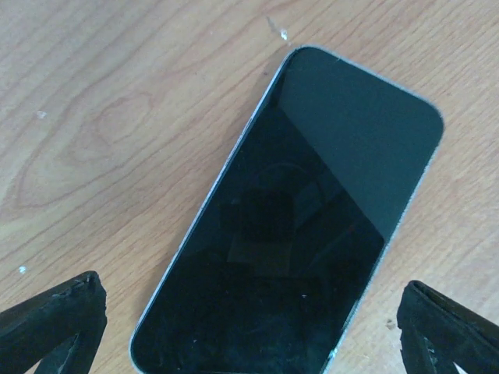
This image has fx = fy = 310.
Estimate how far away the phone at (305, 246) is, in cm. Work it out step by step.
Actual size: about 7.3 cm
Edge pixels: (206, 197), (370, 278)
Size in the image = sqrt((370 - 206)^2 + (278 - 197)^2) = 183 px
Distance = focal length * actual size / size in the image = 310 * 7.3 / 183 = 12.4 cm
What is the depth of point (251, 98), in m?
0.133
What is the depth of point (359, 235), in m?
0.122
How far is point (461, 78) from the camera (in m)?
0.130
